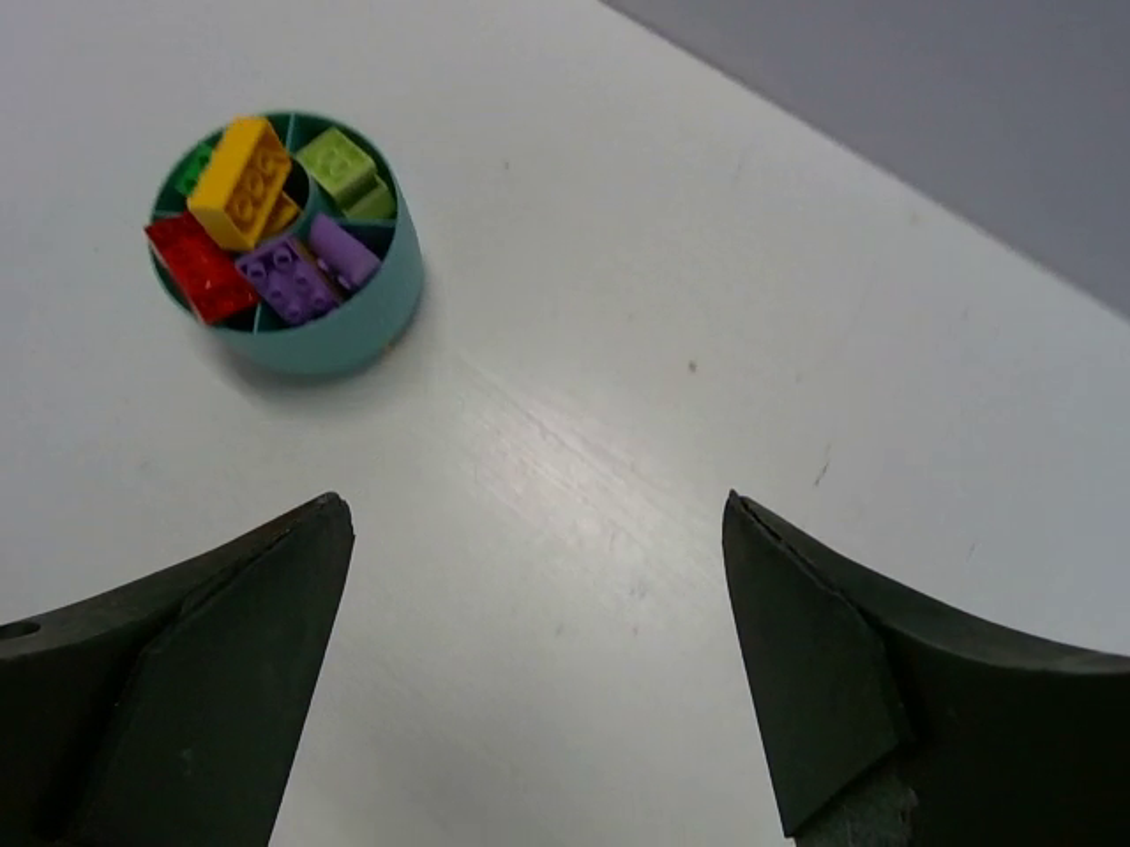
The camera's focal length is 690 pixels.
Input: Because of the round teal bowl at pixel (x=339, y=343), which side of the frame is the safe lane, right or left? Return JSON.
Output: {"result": "right"}
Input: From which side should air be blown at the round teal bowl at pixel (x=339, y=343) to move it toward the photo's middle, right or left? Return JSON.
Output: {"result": "left"}
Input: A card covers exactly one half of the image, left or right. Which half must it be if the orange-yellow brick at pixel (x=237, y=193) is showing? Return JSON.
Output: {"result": "right"}
